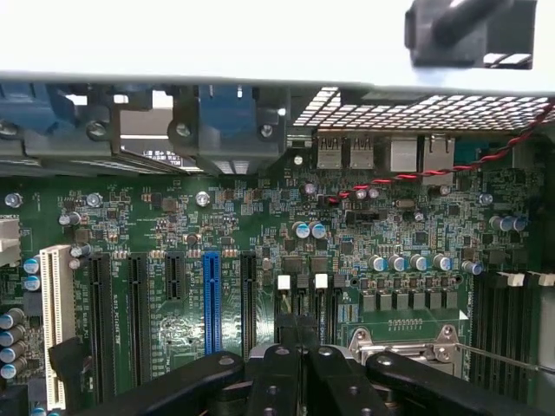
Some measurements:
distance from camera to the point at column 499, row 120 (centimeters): 15
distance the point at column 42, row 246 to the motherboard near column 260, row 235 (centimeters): 12
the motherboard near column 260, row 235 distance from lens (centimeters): 20
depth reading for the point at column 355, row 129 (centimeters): 16
